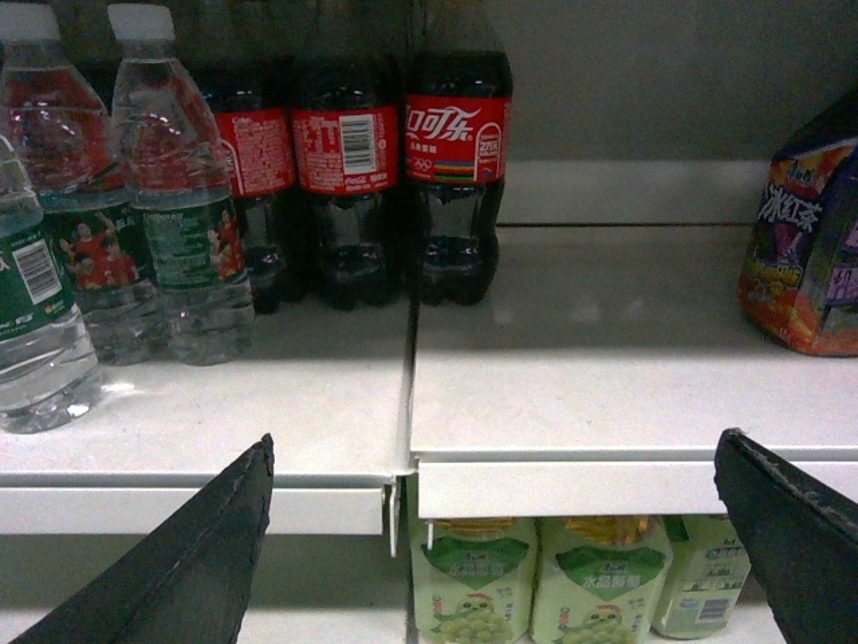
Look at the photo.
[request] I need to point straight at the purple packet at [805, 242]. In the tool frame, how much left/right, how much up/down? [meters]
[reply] right 0.232 m; down 0.056 m
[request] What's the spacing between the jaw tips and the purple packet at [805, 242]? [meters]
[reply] 0.358 m
